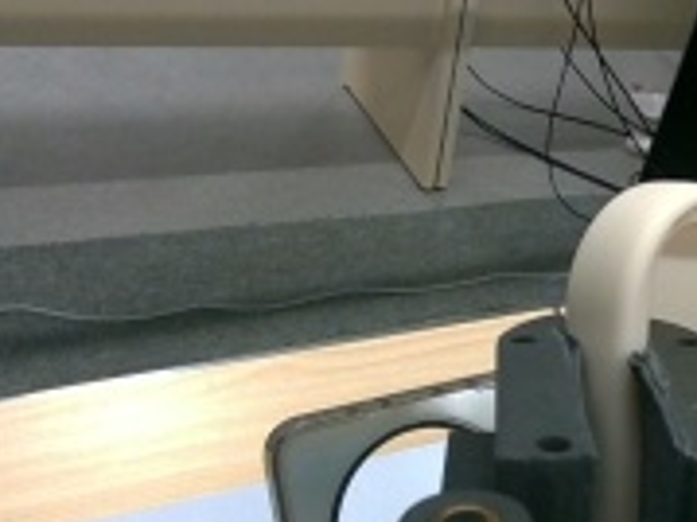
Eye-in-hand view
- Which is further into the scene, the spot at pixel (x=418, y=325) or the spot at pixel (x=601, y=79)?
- the spot at pixel (x=601, y=79)
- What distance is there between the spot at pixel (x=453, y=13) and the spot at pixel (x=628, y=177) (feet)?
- 2.1 ft
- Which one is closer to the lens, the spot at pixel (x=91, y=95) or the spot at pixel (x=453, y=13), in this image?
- the spot at pixel (x=453, y=13)
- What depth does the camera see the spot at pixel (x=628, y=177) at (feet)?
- 6.5 ft
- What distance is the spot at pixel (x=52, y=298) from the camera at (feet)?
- 5.0 ft
